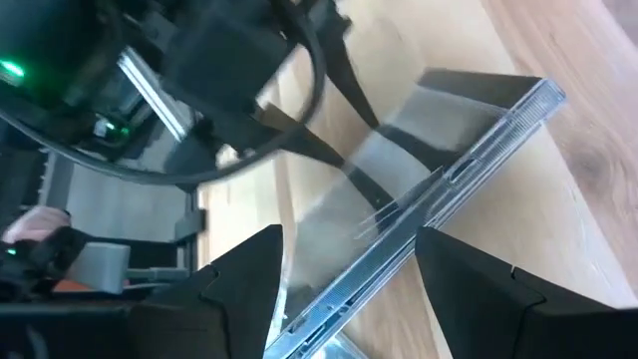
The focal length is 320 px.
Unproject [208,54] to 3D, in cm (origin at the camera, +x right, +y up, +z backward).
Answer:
(-4.3, 4.9, -12.5)

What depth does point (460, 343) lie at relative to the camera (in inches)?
3.13

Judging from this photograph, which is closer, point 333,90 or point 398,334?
point 398,334

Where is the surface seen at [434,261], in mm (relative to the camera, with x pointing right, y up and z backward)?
(32, -23, -92)

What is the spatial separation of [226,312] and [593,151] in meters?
0.164

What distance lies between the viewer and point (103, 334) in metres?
0.036

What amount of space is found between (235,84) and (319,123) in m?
0.126

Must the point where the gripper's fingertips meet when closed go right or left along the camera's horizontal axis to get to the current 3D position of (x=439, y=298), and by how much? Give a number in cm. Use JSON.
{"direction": "right", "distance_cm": 2.2}

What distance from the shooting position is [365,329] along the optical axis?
191 millimetres

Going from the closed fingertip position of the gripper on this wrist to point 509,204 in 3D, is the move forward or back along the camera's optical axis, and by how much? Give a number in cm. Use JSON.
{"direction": "forward", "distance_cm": 4.8}

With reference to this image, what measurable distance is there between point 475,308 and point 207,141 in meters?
0.155

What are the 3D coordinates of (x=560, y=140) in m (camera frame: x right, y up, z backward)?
(0.112, 0.019, -0.149)

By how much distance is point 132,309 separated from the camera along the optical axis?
0.115ft

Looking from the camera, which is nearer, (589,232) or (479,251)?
(479,251)

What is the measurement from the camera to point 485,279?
68 mm

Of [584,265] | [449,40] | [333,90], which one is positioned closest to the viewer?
[584,265]

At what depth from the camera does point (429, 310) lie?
0.560 ft

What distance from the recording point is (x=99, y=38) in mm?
146

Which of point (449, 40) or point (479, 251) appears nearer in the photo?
point (479, 251)

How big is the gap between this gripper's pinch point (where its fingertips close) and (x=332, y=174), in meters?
0.131

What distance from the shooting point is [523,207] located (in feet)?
0.502

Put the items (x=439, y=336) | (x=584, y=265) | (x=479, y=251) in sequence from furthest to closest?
1. (x=439, y=336)
2. (x=584, y=265)
3. (x=479, y=251)

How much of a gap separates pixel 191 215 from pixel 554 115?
0.324 meters

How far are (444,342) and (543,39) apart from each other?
16.3 cm

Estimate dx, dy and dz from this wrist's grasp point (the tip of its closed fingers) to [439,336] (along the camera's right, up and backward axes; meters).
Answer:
(0.050, -0.061, -0.055)

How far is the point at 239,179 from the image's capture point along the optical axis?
31.4 cm
